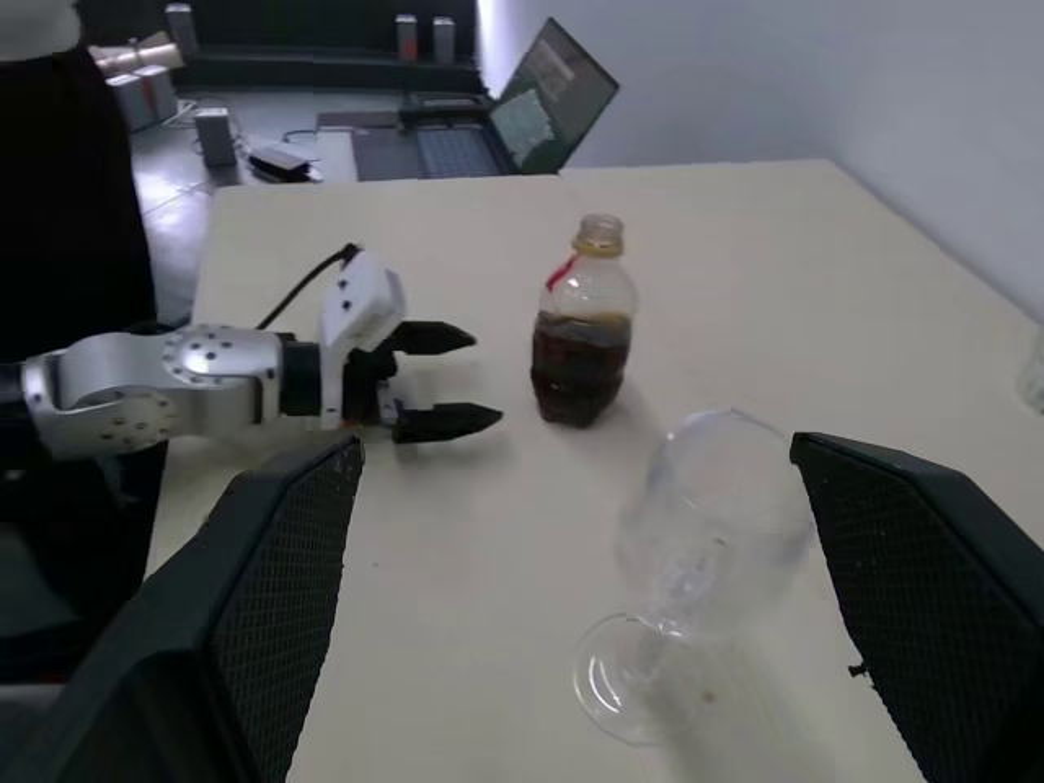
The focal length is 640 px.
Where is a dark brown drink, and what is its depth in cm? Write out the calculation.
Position in the image: (578, 354)
Edge pixels: (533, 365), (622, 372)
Apparent size = √((622 − 533)² + (372 − 365)²) = 89 px
Physical size ≈ 6.1 cm
Depth = focal length × physical size / apparent size = 640 × 6.1 / 89 = 43.9 cm
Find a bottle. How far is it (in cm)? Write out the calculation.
Position in the image: (589, 300)
Edge pixels: (541, 311), (630, 328)
Apparent size = √((630 − 541)² + (328 − 311)²) = 91 px
Physical size ≈ 5.9 cm
Depth = focal length × physical size / apparent size = 640 × 5.9 / 91 = 41.5 cm
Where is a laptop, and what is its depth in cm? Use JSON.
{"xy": [527, 131], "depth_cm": 101.6}
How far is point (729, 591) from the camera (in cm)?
22.0
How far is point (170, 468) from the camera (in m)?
0.411
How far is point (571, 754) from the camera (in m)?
0.309
